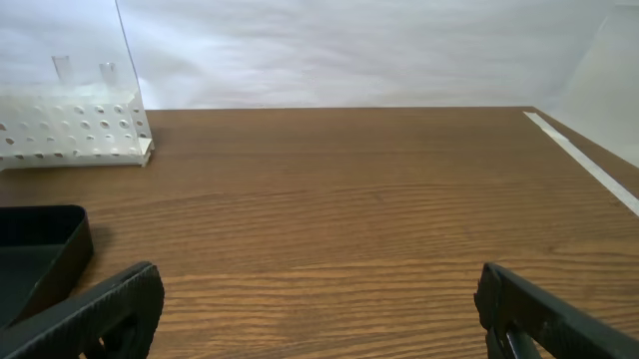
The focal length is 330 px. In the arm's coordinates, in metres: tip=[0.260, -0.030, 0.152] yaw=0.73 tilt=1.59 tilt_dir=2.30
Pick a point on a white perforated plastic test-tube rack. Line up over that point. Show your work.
White perforated plastic test-tube rack: pixel (75, 125)
Spot straight below the gripper: below the image
Offset right in the image ~ -0.314 m
Offset up in the image ~ 0.282 m
Image right, in the arm's axes = (cos(yaw), sin(yaw)) = (cos(0.73), sin(0.73)) = (0.745, 0.667)
Image up, in the arm's axes = (-sin(yaw), cos(yaw)) = (-0.667, 0.745)
Move = offset right * image right + offset up * image up = -0.314 * (0.745, 0.667) + 0.282 * (-0.667, 0.745) = (-0.422, 0.001) m
Target = tip + move = (0.260, -0.030) + (-0.422, 0.001) = (-0.162, -0.029) m
Distance to move = sqrt((-0.422)**2 + 0.001**2) = 0.422 m
Lined up already (within 0.02 m)? 0.422 >= 0.02, so no
